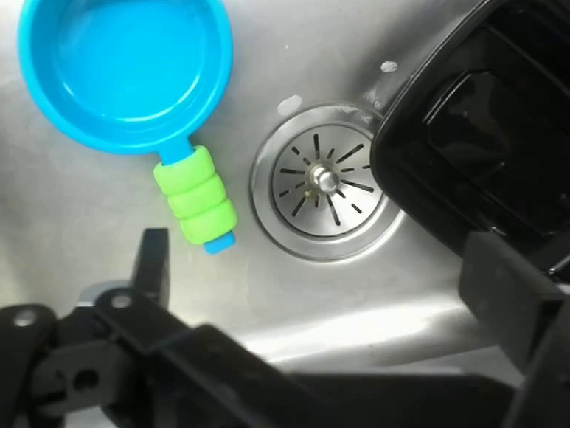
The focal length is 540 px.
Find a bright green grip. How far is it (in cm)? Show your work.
Pixel: (188, 179)
Endpoints: (179, 161), (216, 238)
Size in the image = √((216 - 179)² + (238 - 161)²) = 85 px
Real size ≈ 5.2 cm
Distance = focal length × real size / size in the image = 540 × 5.2 / 85 = 33.0 cm
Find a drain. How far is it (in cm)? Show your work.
Pixel: (326, 212)
Endpoints: (305, 111), (337, 258)
Size in the image = √((337 - 305)² + (258 - 111)²) = 150 px
Real size ≈ 11.0 cm
Distance = focal length × real size / size in the image = 540 × 11.0 / 150 = 39.6 cm
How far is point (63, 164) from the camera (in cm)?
35.5
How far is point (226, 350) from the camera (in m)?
0.09
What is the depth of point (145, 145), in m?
0.31
